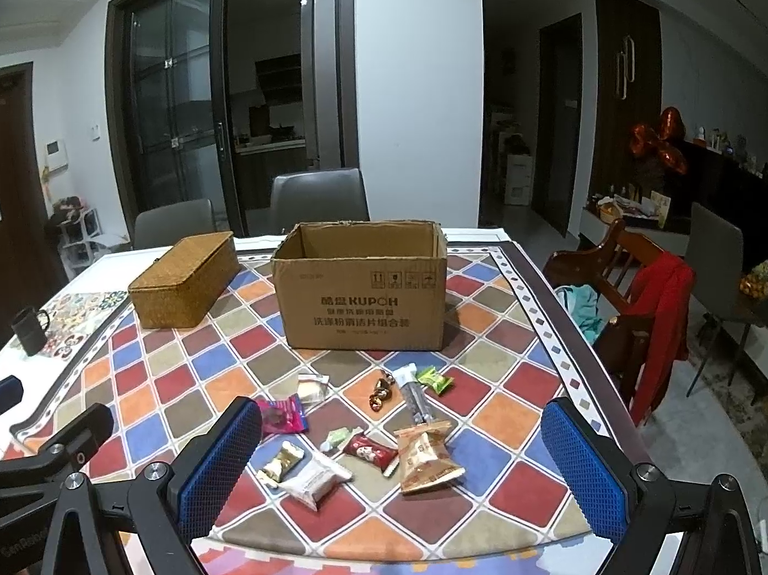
I'm trying to figure out the layout here. Is the woven basket at (177,290) on the left or the right of the cardboard box at (352,285) in the photo? -> left
quick one: in the image, would the cardboard box at (352,285) go down or up to get to the pink packet? -> down
Looking through the camera, how would the pink packet at (281,417) have to move, left/right, up/down and forward/back, to end up at the woven basket at (177,290)? -> left by 256 millimetres, up by 155 millimetres, forward by 142 millimetres
Is the cardboard box at (352,285) too wide for fingers limited to a 400 millimetres opening? Yes or no? -> no
